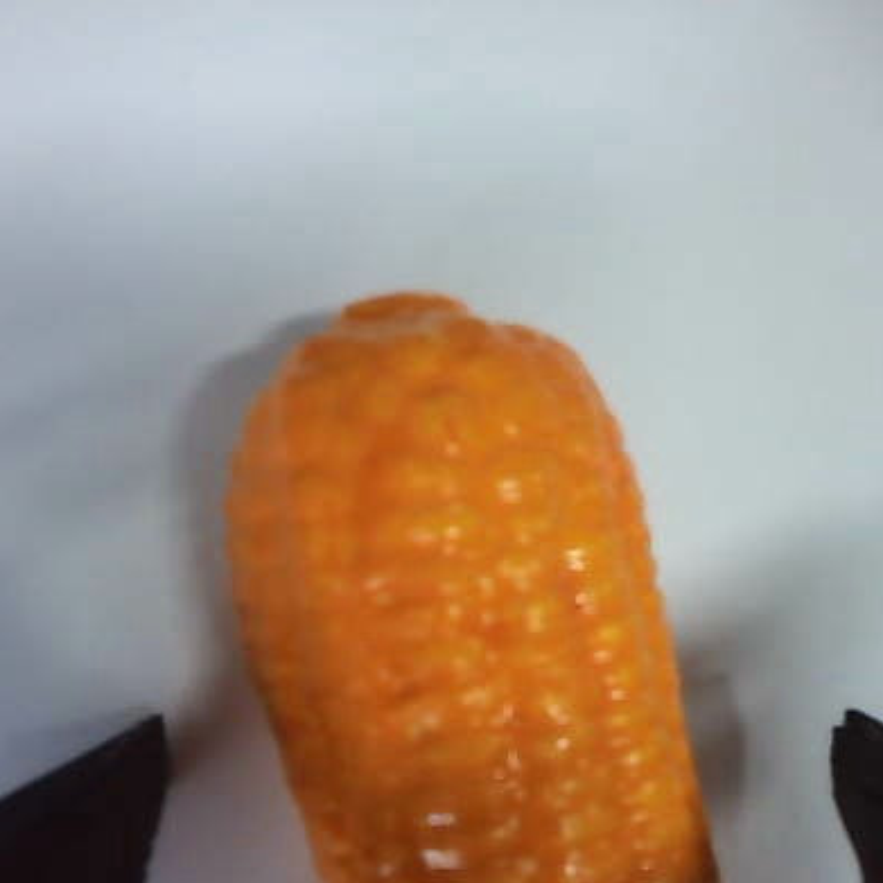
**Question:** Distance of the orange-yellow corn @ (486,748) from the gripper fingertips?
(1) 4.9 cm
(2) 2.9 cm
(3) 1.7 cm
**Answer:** 2

